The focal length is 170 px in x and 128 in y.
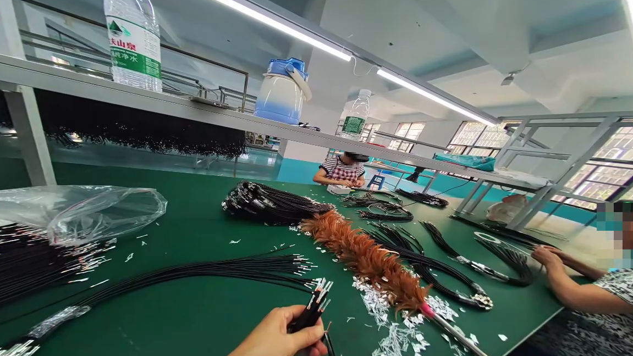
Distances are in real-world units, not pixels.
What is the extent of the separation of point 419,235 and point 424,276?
1.096ft

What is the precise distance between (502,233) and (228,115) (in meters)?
1.74

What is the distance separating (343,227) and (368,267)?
170 millimetres

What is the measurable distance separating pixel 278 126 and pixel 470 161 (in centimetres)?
103.7

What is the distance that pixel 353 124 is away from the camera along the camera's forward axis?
0.50m

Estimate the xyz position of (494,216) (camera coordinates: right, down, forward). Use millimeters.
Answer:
(1570, 455, 1412)

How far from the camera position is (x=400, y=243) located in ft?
2.19

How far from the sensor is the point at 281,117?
463 millimetres

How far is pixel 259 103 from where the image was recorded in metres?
0.45

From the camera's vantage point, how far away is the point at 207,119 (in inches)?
13.98

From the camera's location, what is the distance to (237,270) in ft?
1.32

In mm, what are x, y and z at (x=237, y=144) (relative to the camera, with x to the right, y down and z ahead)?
(-802, -452, 1826)

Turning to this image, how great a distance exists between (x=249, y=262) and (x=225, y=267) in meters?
0.05

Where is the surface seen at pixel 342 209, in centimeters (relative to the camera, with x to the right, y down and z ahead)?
(14.8, 24.1, 97.6)

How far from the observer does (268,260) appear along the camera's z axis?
0.45 meters

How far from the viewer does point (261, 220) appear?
66.5 centimetres

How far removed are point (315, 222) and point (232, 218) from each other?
0.31 metres

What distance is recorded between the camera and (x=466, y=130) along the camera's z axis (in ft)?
21.39
